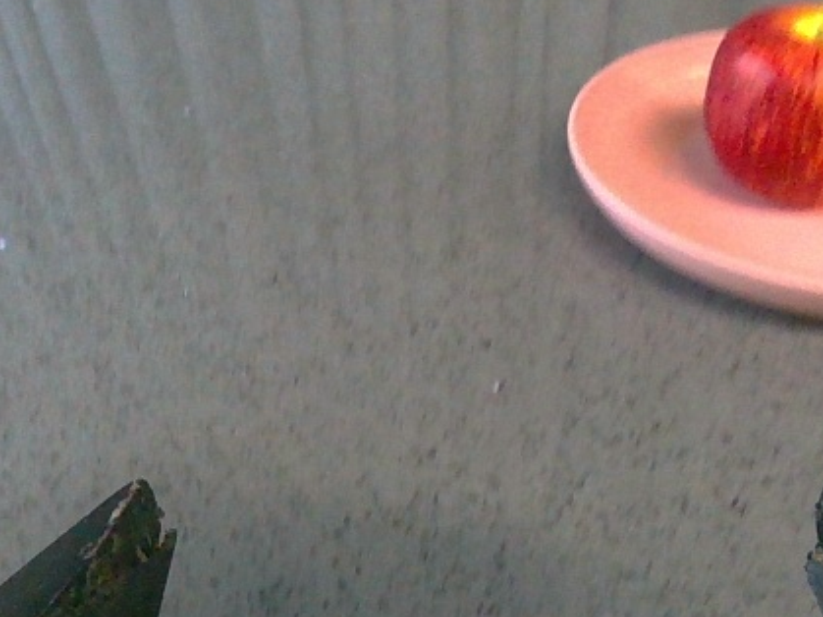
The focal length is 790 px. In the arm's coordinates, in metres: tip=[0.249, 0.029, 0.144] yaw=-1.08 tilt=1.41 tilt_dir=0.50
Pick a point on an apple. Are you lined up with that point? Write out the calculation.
Apple: at (812, 101)
Where the gripper would land, going straight down: below the picture
Error right in the picture ~ 0.126 m
Error up in the picture ~ 0.185 m
Picture right, in the arm's axes = (cos(yaw), sin(yaw)) = (cos(-1.08), sin(-1.08)) = (0.471, -0.882)
Picture up, in the arm's axes = (-sin(yaw), cos(yaw)) = (0.882, 0.471)
Move = error right * picture right + error up * picture up = 0.126 * (0.471, -0.882) + 0.185 * (0.882, 0.471) = (0.223, -0.024) m
New position = tip + move = (0.249, 0.029) + (0.223, -0.024) = (0.472, 0.005) m
Length of the move = sqrt(0.223**2 + (-0.024)**2) = 0.224 m
Lined up (within 0.02 m)? 0.224 >= 0.02, so no
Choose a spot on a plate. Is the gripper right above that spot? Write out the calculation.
Plate: at (660, 197)
Where the gripper would land, going straight down: below the picture
Error right in the picture ~ 0.089 m
Error up in the picture ~ 0.209 m
Picture right, in the arm's axes = (cos(yaw), sin(yaw)) = (cos(-1.08), sin(-1.08)) = (0.471, -0.882)
Picture up, in the arm's axes = (-sin(yaw), cos(yaw)) = (0.882, 0.471)
Move = error right * picture right + error up * picture up = 0.089 * (0.471, -0.882) + 0.209 * (0.882, 0.471) = (0.226, 0.020) m
New position = tip + move = (0.249, 0.029) + (0.226, 0.020) = (0.475, 0.049) m
Length of the move = sqrt(0.226**2 + 0.020**2) = 0.227 m
Lined up (within 0.02 m)? 0.227 >= 0.02, so no
